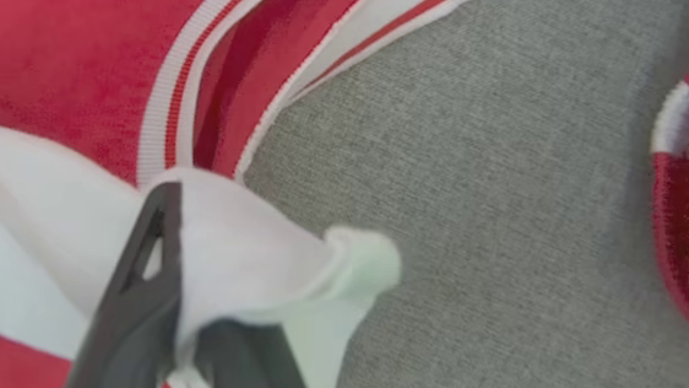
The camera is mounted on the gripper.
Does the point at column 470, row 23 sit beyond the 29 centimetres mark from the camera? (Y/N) N
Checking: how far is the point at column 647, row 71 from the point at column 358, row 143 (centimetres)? around 8.8 centimetres
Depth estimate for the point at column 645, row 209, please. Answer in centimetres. around 20.3 centimetres
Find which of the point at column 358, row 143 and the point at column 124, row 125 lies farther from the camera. the point at column 358, row 143
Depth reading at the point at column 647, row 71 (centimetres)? around 19.6 centimetres
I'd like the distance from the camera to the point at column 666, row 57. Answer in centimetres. around 19.7 centimetres
